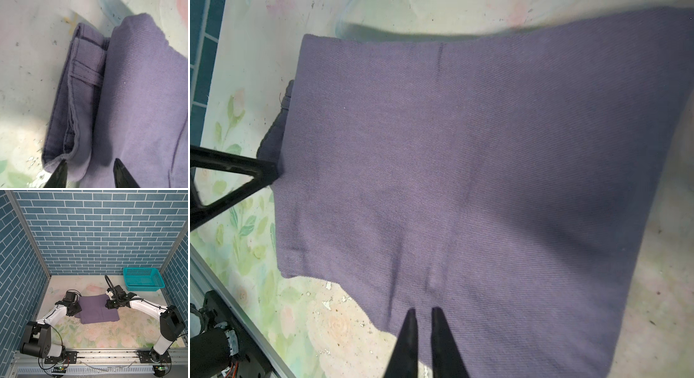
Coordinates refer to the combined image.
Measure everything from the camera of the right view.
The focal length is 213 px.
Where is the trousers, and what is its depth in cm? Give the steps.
Pixel: (474, 164)
Opposite edges: (273, 192), (655, 192)
Size in pixels = 655 - 273 = 382 px
Actual size ≈ 31.3 cm
Distance = focal length · actual size / size in pixels = 213 · 31.3 / 382 = 17.5 cm
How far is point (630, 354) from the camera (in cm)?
14.4
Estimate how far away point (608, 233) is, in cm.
14.2
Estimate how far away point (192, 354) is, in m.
0.29
